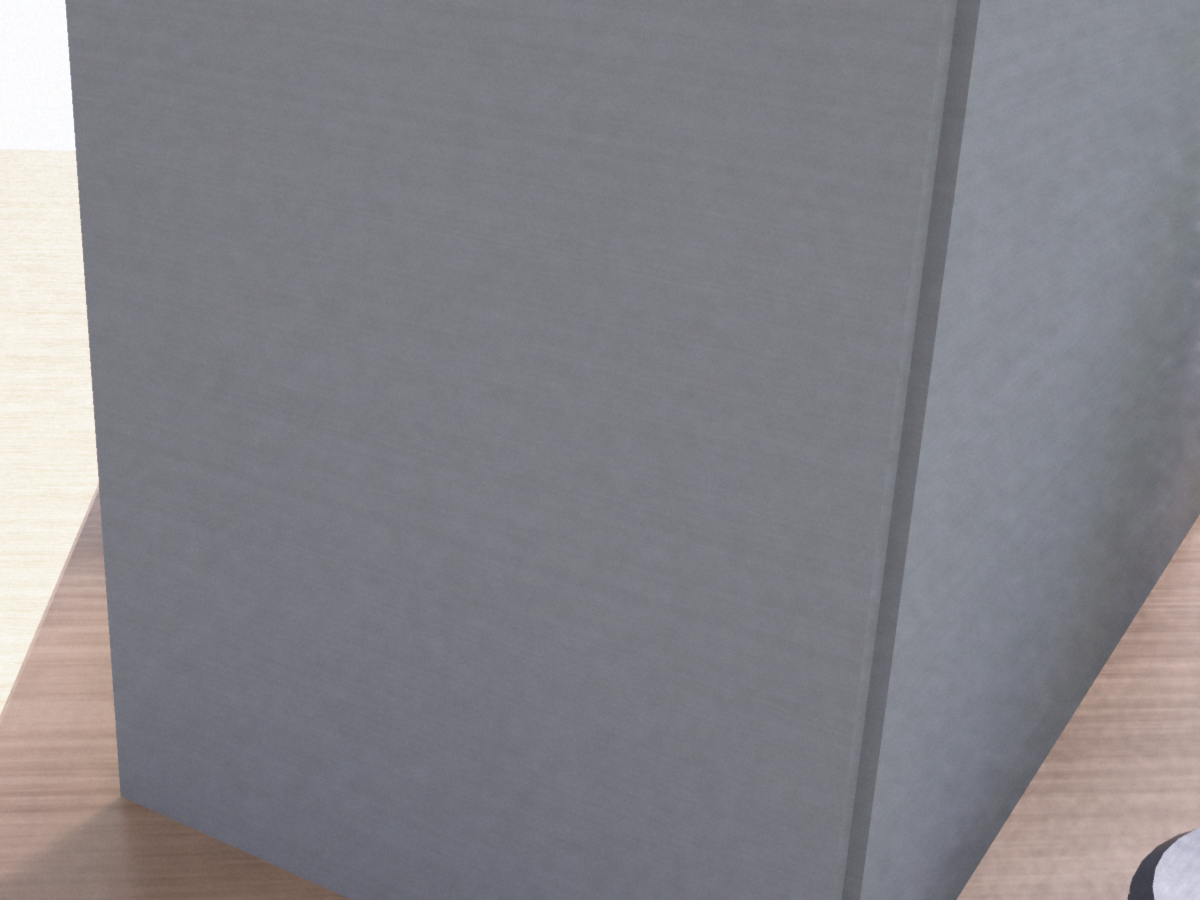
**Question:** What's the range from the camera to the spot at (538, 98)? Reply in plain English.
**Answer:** 27.8 cm.

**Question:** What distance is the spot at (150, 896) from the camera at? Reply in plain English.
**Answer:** Roughly 36.3 cm from the viewpoint.

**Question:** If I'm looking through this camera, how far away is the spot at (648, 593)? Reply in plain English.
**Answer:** Maybe 29.7 cm.

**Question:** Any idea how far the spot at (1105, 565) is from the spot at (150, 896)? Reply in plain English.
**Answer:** Approximately 26.2 cm.

